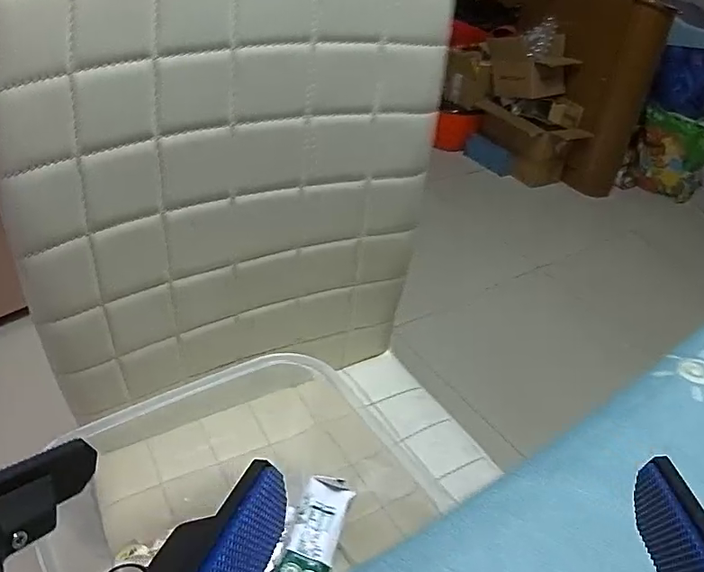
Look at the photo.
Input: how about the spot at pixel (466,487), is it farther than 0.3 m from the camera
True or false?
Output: true
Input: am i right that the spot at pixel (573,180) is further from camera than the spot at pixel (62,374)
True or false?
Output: true
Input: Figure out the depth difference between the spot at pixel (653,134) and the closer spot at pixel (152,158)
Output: around 1.710 m
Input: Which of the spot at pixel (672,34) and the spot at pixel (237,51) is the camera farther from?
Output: the spot at pixel (672,34)
